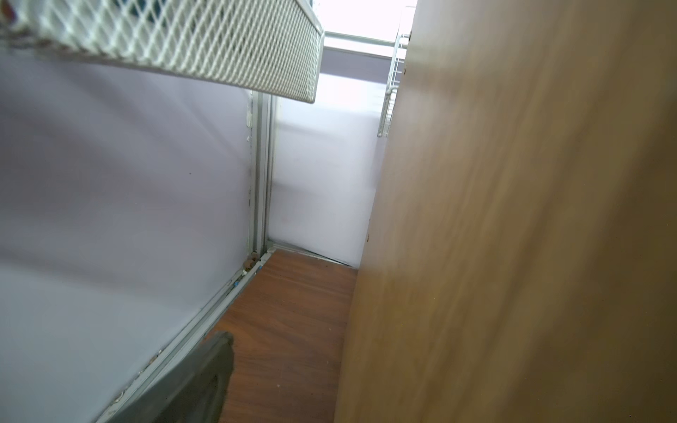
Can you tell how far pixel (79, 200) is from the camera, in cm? about 19.2 cm
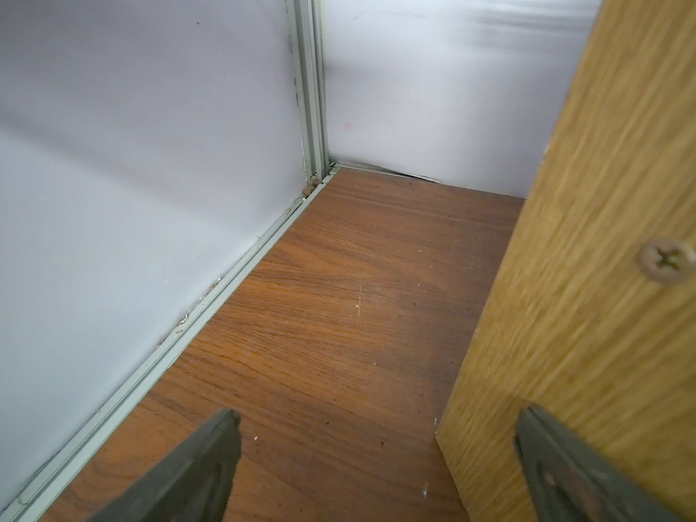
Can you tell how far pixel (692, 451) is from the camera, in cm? about 5.0 cm
